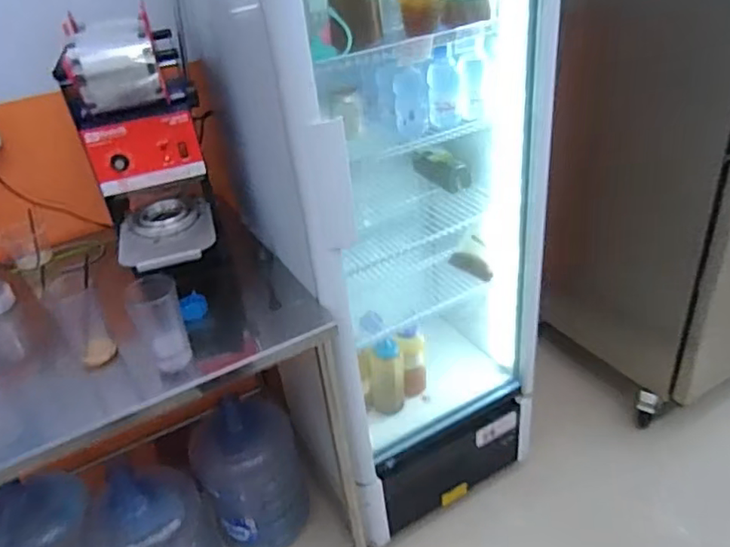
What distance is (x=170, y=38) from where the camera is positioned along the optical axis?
1.142 m

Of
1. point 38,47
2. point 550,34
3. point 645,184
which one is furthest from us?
point 645,184

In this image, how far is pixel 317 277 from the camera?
3.514 ft

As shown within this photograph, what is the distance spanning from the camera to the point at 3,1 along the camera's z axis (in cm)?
119.6

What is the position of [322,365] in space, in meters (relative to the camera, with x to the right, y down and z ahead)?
(-0.081, 0.175, 1.106)

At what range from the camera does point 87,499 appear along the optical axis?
130.5 centimetres

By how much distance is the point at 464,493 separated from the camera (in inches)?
61.81

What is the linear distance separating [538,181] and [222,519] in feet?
3.616

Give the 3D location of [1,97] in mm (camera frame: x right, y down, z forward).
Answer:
(-767, -372, 1236)

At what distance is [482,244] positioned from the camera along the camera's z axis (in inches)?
54.10

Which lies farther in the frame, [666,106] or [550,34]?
[666,106]

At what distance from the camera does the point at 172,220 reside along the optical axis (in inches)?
43.48

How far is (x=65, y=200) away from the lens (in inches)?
53.43

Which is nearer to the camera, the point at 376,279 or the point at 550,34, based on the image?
the point at 550,34

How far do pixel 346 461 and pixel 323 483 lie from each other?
1.062ft

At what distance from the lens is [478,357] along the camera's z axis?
150.2 centimetres

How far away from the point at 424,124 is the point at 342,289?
36.6 cm

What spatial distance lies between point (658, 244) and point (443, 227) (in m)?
0.592

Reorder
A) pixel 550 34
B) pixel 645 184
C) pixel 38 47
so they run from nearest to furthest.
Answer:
pixel 550 34 < pixel 38 47 < pixel 645 184

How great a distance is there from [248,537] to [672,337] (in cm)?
122.7

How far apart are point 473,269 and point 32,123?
1.021 metres

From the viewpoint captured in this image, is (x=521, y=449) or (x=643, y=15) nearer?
(x=643, y=15)

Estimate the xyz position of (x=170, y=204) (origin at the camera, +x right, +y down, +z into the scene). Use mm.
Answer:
(-374, -132, 1123)
